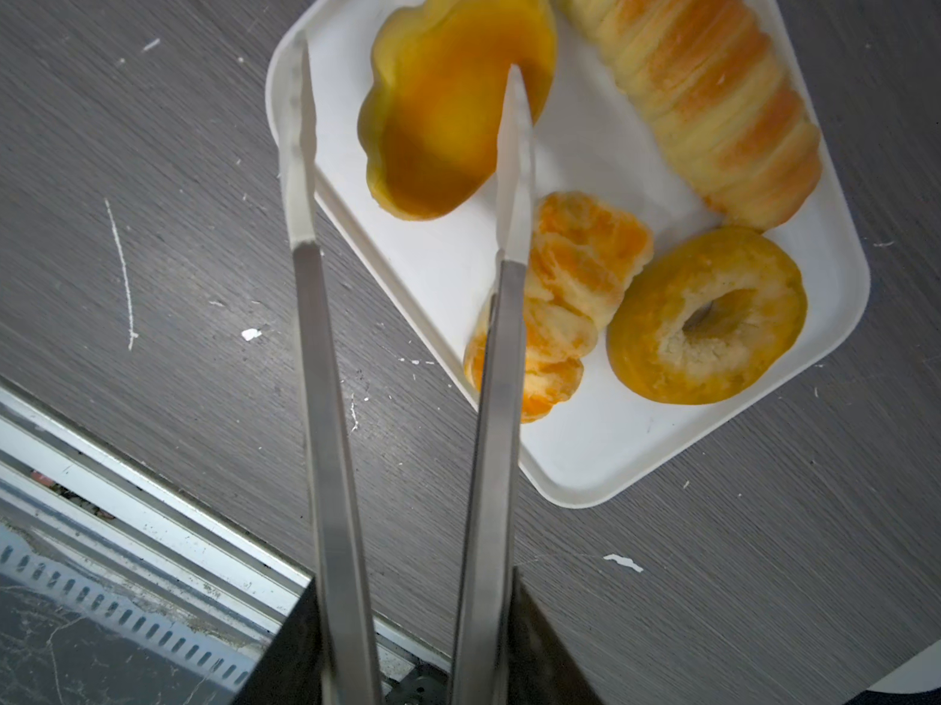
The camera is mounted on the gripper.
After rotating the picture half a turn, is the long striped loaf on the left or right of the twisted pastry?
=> Left
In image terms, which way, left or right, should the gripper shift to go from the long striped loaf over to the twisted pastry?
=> Left
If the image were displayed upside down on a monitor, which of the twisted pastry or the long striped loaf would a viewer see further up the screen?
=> The twisted pastry
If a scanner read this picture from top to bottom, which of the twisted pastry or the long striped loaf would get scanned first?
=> The long striped loaf
